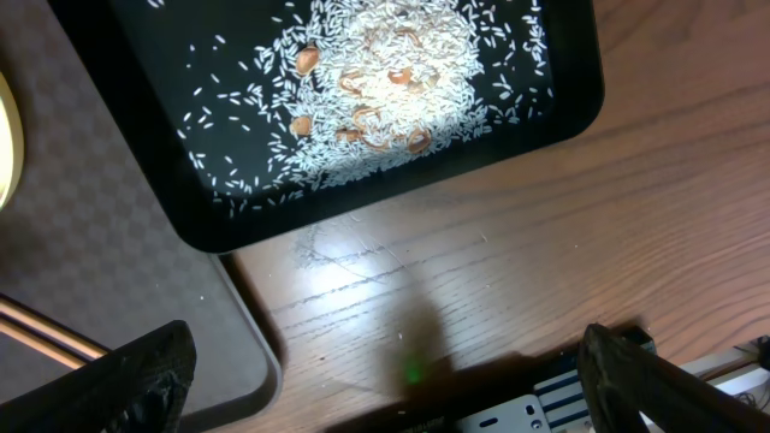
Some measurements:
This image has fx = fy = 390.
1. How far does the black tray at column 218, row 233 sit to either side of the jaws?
left: 11.3 cm
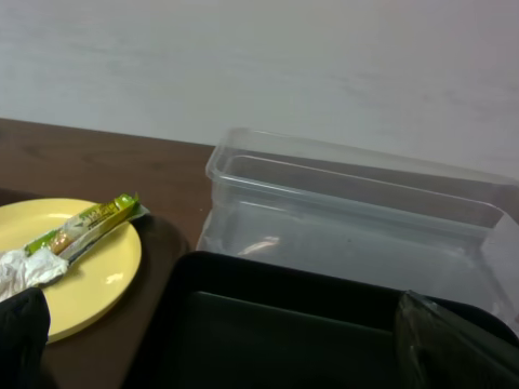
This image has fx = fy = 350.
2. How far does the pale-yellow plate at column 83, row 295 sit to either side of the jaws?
left: 11.5 cm
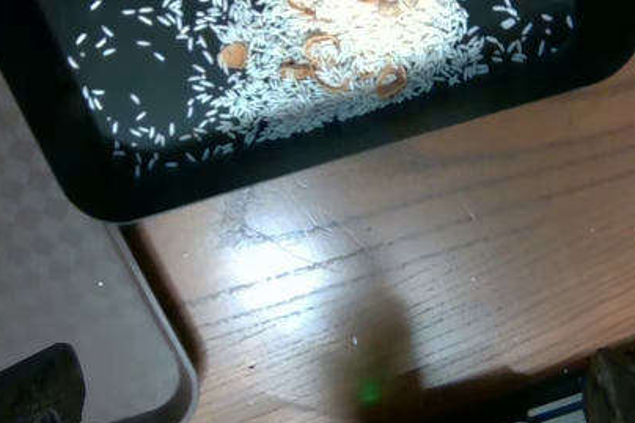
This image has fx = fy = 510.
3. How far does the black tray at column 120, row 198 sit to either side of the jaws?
left: 10.8 cm
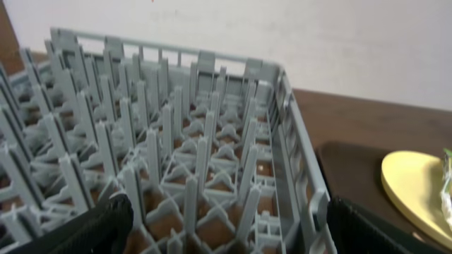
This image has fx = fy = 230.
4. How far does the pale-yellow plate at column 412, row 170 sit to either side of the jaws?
right: 30.1 cm
